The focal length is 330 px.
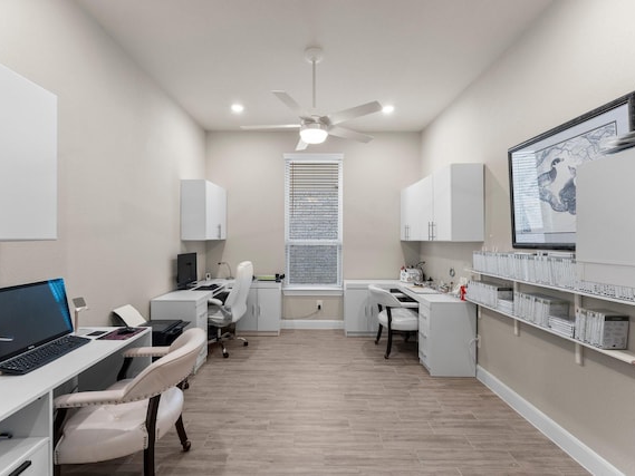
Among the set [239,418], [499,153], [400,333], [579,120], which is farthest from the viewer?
[400,333]

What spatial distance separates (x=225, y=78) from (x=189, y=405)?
325 centimetres

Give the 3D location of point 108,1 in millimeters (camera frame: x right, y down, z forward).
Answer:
(-1528, -1730, 2404)

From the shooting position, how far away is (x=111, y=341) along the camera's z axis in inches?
83.1

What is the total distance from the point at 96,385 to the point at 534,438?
3236 mm

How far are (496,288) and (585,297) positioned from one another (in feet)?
2.84

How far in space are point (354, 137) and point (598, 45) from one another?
6.47ft

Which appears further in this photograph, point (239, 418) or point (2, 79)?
point (239, 418)

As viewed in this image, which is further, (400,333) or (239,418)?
(400,333)

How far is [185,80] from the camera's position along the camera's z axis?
142 inches

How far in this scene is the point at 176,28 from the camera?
2.71 m

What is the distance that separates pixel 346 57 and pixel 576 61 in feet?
5.87

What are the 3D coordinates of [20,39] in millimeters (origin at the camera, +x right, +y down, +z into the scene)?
(-1760, -1177, 1937)

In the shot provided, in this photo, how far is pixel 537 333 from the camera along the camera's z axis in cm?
263

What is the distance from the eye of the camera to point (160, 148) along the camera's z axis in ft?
12.2

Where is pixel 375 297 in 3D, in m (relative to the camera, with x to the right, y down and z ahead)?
(0.73, 0.75, 4.20)

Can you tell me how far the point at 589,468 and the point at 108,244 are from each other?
378 cm

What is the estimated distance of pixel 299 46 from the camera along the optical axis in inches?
117

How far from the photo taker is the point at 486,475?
6.81ft

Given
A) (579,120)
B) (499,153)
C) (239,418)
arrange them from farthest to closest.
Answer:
(499,153), (239,418), (579,120)

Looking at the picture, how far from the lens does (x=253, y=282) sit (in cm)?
497

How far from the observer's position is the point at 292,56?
3.13 metres
